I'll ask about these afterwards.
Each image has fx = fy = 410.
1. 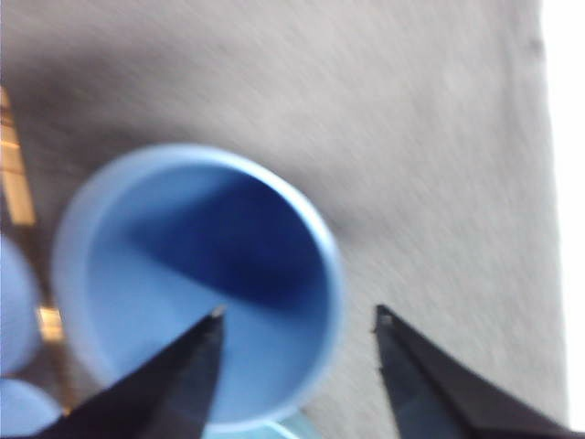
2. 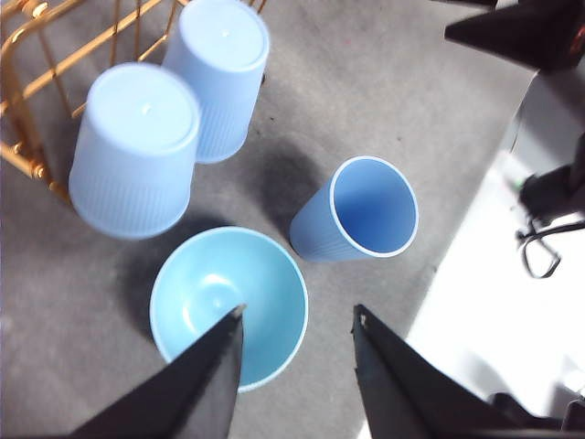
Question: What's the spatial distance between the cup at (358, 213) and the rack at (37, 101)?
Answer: 29.4 cm

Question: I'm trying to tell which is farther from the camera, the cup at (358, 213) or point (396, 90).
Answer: point (396, 90)

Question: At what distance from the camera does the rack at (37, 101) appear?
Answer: 34.7 cm

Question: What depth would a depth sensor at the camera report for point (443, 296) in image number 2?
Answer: 47.1 cm

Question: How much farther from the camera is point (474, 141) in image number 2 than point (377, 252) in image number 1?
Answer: 34.4 cm

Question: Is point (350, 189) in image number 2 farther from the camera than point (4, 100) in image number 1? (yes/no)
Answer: yes

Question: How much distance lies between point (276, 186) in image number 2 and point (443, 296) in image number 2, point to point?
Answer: 22.8 cm

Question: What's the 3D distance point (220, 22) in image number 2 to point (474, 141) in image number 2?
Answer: 41.7 cm

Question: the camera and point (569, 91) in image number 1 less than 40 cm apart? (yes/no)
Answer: yes

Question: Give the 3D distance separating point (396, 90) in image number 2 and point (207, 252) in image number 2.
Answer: 33.5 cm

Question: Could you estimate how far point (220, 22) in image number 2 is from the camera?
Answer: 26.3 cm

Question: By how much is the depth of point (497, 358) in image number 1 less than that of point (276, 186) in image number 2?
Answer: 20.1 cm

